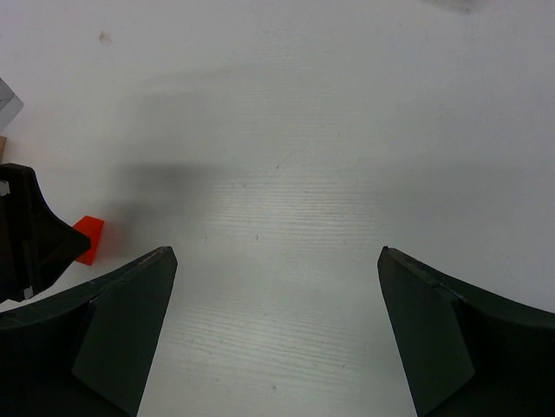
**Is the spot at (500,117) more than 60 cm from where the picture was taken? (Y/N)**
N.

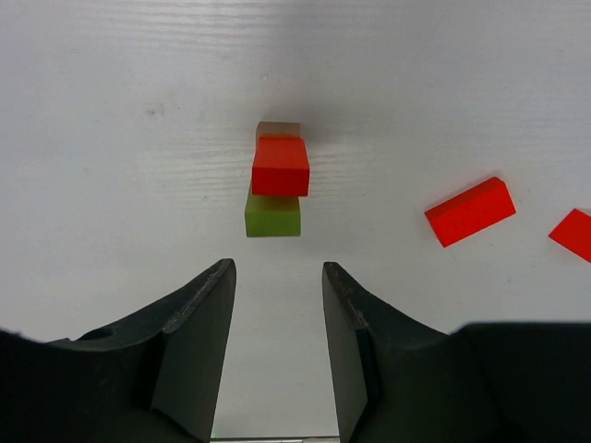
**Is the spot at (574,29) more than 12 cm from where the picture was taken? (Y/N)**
Y.

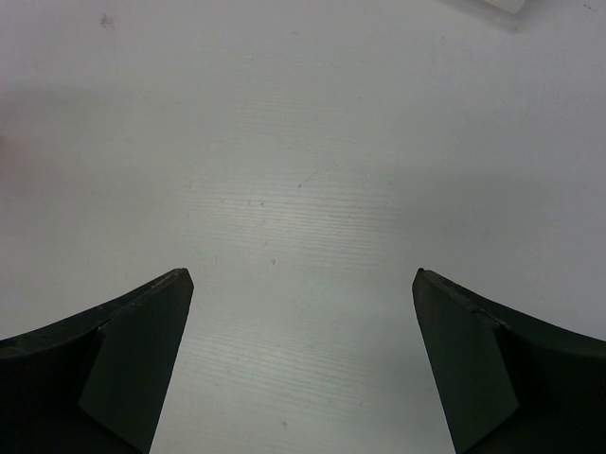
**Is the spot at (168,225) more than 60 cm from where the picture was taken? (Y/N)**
N.

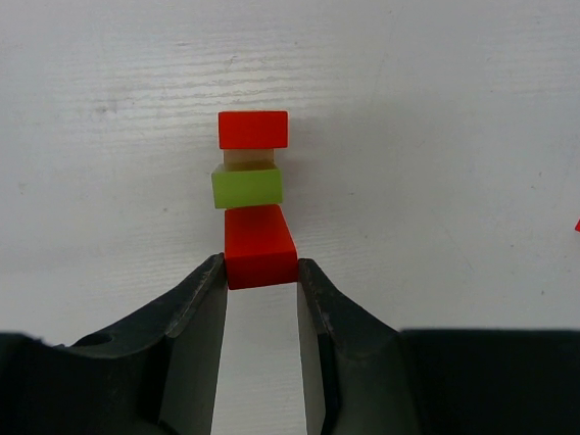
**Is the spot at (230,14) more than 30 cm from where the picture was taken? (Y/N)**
N.

